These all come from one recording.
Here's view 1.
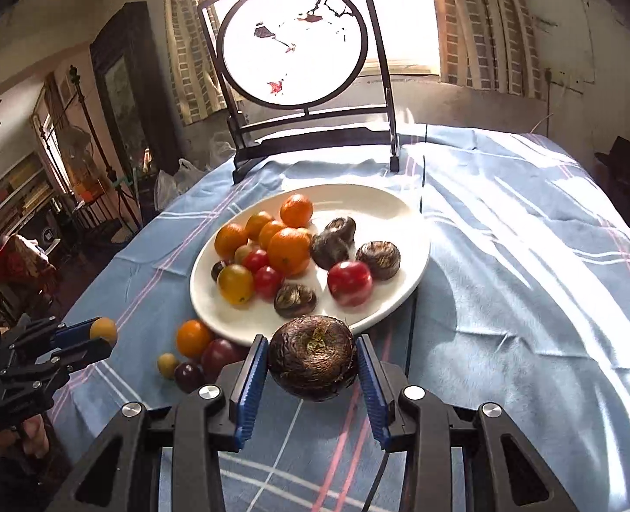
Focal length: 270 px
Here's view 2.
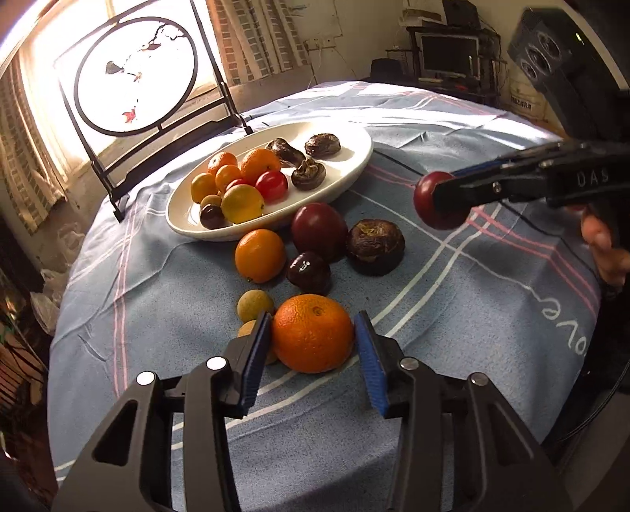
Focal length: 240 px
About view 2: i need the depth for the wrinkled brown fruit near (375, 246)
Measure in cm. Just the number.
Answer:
15.2
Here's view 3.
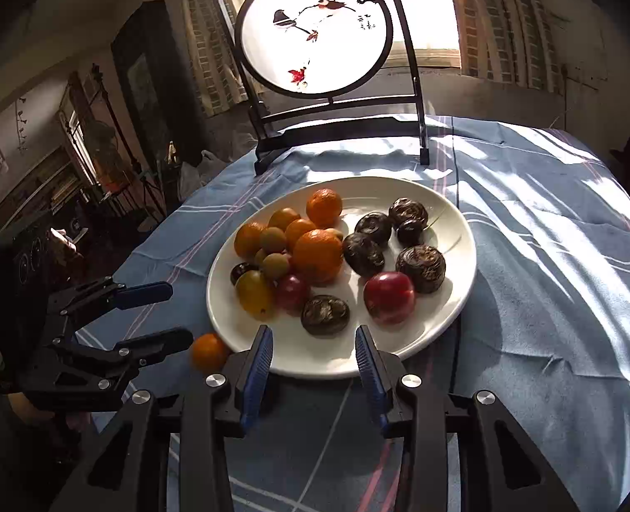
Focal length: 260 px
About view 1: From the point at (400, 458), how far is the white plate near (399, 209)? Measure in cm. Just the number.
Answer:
25.5
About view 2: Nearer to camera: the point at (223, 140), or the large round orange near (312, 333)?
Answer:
large round orange near (312, 333)
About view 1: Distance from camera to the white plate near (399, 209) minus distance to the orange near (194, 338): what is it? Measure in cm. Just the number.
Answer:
8.9
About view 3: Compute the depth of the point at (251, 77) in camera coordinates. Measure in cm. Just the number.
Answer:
46.7
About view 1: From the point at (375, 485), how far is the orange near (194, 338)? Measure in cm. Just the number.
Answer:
18.6
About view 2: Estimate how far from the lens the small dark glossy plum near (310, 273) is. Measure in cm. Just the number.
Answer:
15.0
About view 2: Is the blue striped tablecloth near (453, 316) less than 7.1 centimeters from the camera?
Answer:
No.
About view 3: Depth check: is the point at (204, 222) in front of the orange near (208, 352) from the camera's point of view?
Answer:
No.
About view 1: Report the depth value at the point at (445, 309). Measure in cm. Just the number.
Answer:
21.2
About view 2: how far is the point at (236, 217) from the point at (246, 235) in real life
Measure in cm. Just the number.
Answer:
4.7
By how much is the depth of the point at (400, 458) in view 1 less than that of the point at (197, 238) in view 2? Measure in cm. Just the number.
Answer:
6.6
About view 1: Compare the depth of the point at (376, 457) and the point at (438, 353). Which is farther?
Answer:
point at (438, 353)
